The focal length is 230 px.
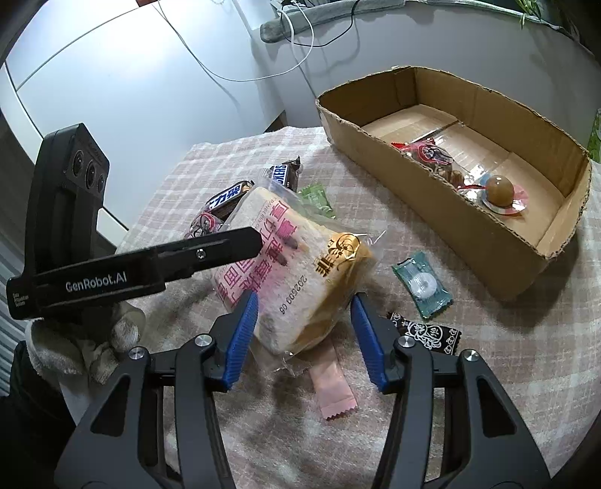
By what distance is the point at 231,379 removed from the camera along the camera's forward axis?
0.212ft

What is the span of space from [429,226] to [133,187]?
1.502 ft

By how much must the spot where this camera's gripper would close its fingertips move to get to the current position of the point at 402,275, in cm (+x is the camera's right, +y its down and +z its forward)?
(6.6, -1.1, 1.4)

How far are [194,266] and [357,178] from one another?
6.61 inches

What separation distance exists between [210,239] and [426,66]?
64.1cm

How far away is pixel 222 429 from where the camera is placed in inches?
4.49

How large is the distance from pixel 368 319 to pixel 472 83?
0.880 ft

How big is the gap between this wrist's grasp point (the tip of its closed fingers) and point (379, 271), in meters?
0.060

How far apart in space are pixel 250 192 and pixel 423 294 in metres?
0.139

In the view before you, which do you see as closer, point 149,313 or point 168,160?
point 149,313

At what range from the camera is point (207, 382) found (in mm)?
57

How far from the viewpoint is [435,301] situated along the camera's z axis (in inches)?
4.91

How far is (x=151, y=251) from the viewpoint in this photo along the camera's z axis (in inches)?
2.98

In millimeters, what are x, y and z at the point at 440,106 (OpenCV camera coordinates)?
(179, -170, 225)

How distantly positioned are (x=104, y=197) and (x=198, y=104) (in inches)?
11.43

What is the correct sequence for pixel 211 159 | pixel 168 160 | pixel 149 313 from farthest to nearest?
pixel 168 160
pixel 211 159
pixel 149 313

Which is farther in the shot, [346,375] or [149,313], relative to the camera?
[149,313]

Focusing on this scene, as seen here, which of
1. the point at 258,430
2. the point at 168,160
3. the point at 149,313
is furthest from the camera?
the point at 168,160

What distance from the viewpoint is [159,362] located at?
63 mm

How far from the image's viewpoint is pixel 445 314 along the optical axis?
0.120 m

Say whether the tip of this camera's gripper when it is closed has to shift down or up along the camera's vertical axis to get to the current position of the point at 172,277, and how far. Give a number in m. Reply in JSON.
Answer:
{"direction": "up", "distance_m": 0.019}

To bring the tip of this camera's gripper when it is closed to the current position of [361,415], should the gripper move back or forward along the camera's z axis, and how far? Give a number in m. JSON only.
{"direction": "back", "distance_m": 0.028}

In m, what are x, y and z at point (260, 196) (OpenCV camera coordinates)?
(-0.028, -0.028, 0.154)

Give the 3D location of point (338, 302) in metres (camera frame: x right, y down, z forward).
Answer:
(0.018, 0.032, 0.110)

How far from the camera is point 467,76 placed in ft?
1.193

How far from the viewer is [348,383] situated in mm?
116

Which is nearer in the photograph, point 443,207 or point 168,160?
point 443,207
